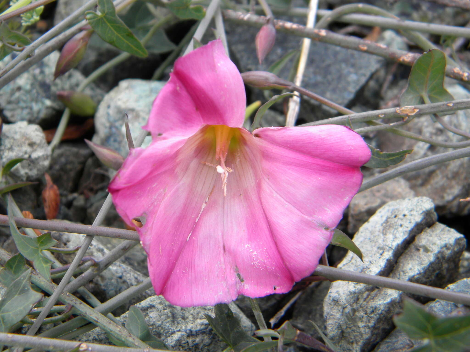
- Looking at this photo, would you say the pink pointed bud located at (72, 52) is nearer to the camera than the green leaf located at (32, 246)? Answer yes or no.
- no
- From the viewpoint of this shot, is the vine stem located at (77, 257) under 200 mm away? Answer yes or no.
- yes
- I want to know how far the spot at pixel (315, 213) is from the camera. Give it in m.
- 0.112 m
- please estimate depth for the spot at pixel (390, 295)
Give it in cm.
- 12.5 cm
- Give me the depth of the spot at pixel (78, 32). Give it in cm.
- 14.2 cm
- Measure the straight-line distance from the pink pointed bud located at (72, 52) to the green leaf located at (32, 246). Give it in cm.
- 5.2 cm
